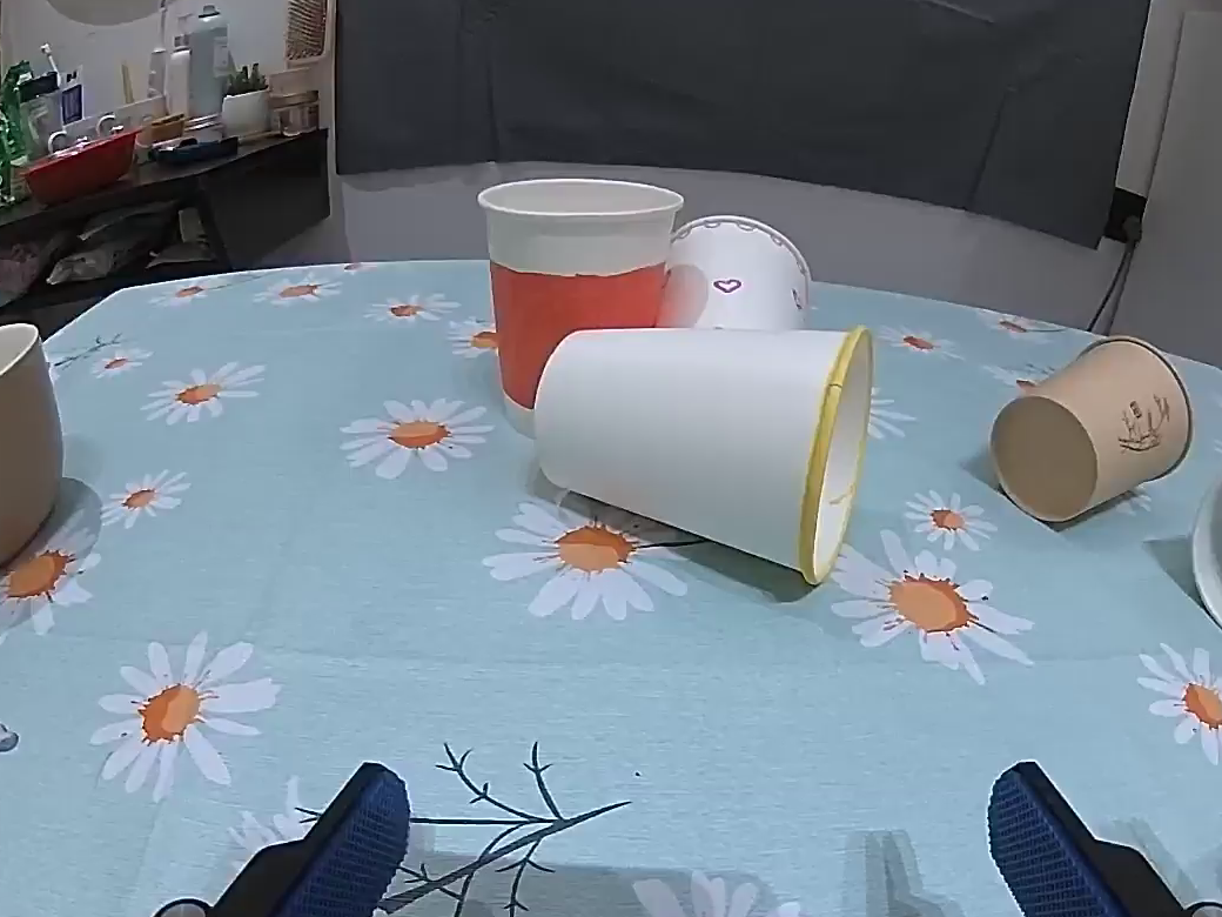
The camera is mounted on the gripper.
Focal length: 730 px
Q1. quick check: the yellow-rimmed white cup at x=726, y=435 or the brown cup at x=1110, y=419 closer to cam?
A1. the yellow-rimmed white cup

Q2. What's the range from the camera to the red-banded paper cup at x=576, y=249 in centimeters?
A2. 21.5 centimetres

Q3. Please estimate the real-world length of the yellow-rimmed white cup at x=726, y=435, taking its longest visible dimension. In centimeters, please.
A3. 10.7 centimetres

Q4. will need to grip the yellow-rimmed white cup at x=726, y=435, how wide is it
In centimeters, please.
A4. 6.0 centimetres

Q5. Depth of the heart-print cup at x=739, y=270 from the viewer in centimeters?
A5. 26.5 centimetres

